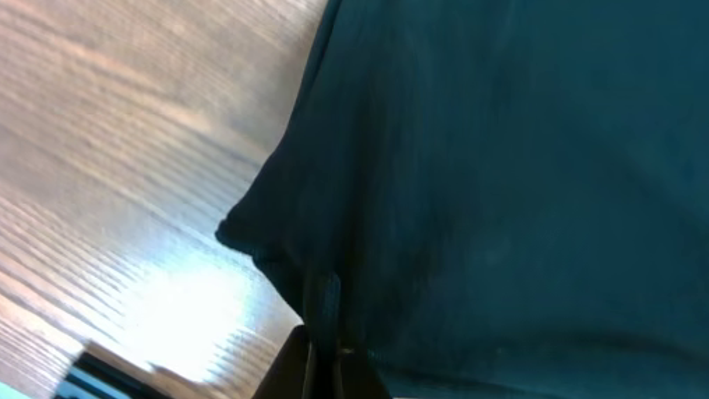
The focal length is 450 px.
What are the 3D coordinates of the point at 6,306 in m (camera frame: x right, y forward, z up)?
(-0.263, 0.324, -0.081)

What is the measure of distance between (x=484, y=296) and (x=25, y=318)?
1.111ft

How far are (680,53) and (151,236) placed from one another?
1.228 feet

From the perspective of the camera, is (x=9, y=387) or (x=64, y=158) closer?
(x=64, y=158)

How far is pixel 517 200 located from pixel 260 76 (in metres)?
0.191

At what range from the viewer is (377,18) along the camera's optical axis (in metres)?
0.294

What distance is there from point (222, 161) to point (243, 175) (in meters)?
0.017

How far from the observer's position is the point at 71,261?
0.320m

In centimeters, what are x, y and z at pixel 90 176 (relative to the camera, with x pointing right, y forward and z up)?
(-18.8, 30.8, 1.6)

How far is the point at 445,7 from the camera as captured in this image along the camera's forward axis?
0.951ft

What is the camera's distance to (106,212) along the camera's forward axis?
1.032ft

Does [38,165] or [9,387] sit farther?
[9,387]

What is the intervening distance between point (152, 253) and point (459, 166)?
8.89 inches

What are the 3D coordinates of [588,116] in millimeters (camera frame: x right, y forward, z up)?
(152, 305, 54)

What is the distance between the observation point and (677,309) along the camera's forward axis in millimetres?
326

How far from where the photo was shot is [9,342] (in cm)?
33.0

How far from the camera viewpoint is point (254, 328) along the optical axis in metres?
0.338

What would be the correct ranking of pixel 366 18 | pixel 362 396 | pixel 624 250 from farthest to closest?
pixel 624 250
pixel 366 18
pixel 362 396

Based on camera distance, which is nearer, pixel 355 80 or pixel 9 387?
pixel 355 80

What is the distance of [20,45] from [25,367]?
242 mm

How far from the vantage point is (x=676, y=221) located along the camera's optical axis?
12.53 inches

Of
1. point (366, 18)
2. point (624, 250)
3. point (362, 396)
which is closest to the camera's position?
point (362, 396)

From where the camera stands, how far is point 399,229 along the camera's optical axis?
31.4 cm
